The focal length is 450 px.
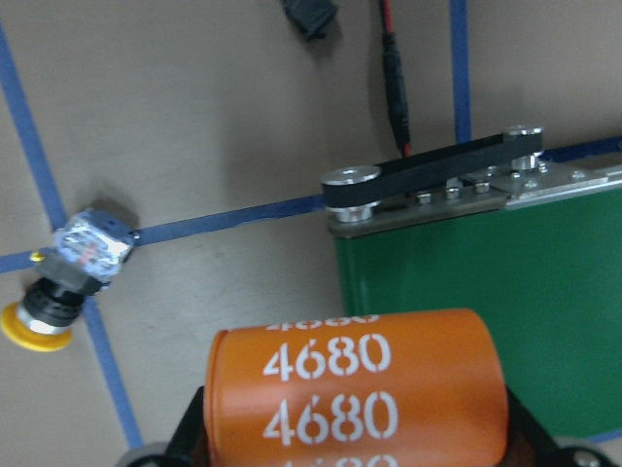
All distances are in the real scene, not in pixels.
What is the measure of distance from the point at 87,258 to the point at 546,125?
10.85 inches

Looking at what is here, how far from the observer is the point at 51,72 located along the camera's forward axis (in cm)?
23.2

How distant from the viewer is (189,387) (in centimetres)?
29.8

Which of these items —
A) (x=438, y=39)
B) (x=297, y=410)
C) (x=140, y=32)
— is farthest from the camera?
(x=438, y=39)

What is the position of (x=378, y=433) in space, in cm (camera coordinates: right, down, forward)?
(1.6, 4.9, 11.1)

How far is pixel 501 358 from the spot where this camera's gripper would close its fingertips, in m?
0.117

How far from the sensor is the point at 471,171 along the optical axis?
0.219 metres

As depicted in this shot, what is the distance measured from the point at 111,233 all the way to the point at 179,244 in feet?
0.133

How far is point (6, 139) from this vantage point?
23.9cm

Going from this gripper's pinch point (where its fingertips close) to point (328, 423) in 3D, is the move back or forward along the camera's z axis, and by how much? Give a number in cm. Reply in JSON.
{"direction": "back", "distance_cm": 4.9}

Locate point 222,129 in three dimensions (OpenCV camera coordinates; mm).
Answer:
(-51, -59, 252)

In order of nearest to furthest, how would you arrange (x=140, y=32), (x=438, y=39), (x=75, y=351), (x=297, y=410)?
1. (x=297, y=410)
2. (x=140, y=32)
3. (x=438, y=39)
4. (x=75, y=351)

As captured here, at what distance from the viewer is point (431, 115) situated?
10.38 inches

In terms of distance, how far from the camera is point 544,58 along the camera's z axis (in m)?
0.264

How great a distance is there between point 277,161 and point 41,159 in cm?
12.8

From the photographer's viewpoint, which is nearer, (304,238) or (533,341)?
(533,341)

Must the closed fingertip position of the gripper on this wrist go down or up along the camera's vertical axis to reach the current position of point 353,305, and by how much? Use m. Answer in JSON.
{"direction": "up", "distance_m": 0.024}

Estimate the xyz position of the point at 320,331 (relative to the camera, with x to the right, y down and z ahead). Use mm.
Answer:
(2, 27, 127)

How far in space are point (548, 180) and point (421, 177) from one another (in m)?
0.069

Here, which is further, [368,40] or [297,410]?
[368,40]

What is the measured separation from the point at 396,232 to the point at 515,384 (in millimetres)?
116

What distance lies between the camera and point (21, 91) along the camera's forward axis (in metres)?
0.233

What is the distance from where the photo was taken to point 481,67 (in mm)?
260

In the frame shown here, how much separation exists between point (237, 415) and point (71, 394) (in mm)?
230

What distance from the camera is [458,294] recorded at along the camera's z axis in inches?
8.76

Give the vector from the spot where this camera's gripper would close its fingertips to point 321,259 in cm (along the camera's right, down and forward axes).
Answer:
(-0.8, -4.2, 12.2)

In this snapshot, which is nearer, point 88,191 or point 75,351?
point 88,191
